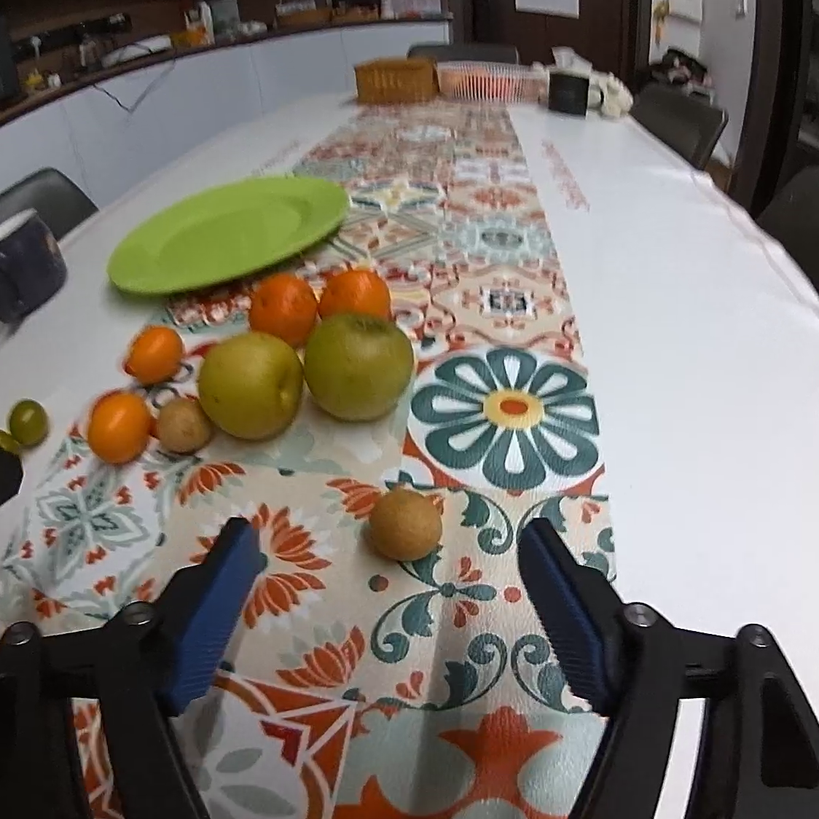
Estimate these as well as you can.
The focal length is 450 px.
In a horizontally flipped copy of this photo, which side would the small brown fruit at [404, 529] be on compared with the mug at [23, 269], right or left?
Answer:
Left
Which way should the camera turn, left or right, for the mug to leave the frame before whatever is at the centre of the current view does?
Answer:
Right
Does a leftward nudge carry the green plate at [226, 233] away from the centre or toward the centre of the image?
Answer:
Away from the centre
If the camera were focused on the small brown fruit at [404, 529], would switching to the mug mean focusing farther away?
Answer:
Yes
